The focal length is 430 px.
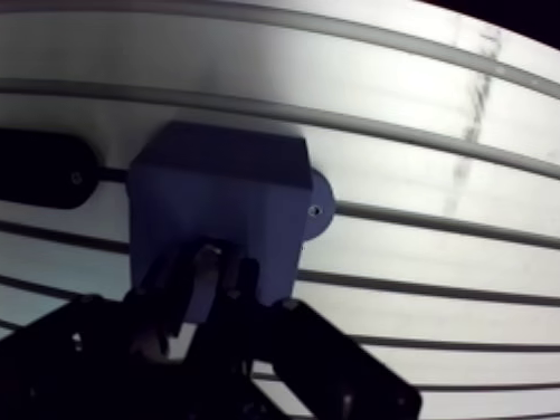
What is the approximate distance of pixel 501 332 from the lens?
29.2cm

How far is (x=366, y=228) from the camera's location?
0.829 ft

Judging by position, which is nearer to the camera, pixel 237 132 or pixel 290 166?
pixel 290 166

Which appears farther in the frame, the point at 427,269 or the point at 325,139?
the point at 427,269

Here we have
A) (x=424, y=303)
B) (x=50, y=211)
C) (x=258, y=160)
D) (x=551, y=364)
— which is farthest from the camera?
(x=551, y=364)

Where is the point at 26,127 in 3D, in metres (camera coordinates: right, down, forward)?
(-0.156, -0.051, 0.226)

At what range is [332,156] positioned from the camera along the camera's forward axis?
9.20 inches

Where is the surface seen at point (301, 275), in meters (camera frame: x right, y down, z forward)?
(0.014, 0.042, 0.273)

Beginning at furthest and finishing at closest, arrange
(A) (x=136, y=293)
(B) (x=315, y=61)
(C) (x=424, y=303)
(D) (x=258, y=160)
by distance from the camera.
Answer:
(C) (x=424, y=303) → (B) (x=315, y=61) → (D) (x=258, y=160) → (A) (x=136, y=293)

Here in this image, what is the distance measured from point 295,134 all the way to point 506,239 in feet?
0.52

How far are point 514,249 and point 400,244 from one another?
0.09 meters

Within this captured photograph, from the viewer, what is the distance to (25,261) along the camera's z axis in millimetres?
269

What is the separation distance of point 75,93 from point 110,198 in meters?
0.07

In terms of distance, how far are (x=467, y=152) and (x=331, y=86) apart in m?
0.09

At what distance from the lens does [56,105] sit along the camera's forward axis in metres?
0.22

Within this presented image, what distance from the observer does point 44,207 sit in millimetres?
250

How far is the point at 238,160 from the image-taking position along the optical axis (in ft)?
0.61

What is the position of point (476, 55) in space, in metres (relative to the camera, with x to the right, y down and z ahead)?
(0.108, -0.086, 0.208)

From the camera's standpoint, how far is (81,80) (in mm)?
215

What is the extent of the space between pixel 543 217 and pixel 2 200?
365 mm

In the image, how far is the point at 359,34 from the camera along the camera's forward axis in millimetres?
208

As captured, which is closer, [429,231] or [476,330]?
[429,231]

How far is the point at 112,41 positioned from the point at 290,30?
0.312ft
